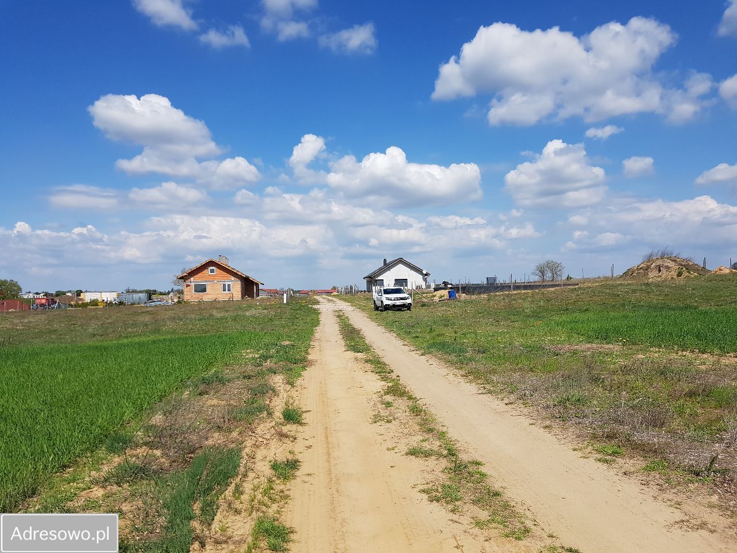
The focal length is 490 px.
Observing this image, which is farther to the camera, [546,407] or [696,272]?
[696,272]

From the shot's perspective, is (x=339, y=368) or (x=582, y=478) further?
(x=339, y=368)

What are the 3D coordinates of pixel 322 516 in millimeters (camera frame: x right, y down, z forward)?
(-528, 2772, 5602)

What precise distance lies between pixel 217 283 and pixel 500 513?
67999 millimetres

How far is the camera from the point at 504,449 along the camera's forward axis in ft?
25.0

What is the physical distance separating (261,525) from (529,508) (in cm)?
305

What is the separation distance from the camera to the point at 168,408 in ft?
32.8

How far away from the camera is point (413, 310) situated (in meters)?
42.2

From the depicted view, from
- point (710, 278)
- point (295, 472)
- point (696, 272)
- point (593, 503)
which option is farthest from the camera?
point (696, 272)

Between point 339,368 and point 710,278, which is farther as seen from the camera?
point 710,278

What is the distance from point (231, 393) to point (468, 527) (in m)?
8.12

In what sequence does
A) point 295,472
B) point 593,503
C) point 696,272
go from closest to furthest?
point 593,503, point 295,472, point 696,272

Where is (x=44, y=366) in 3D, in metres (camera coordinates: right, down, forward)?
(-10.81, 2.98, 16.19)

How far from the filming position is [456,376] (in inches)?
528

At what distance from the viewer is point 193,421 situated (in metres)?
9.26

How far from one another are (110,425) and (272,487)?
385 cm

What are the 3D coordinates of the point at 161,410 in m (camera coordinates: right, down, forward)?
(-4.17, 2.69, 9.77)

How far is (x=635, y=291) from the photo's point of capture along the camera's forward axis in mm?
39969

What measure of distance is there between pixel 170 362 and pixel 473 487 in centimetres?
1220

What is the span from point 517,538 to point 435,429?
3.81m

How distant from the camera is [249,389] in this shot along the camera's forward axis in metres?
12.3

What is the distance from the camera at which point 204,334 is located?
2777 centimetres

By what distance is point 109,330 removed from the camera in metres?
35.0
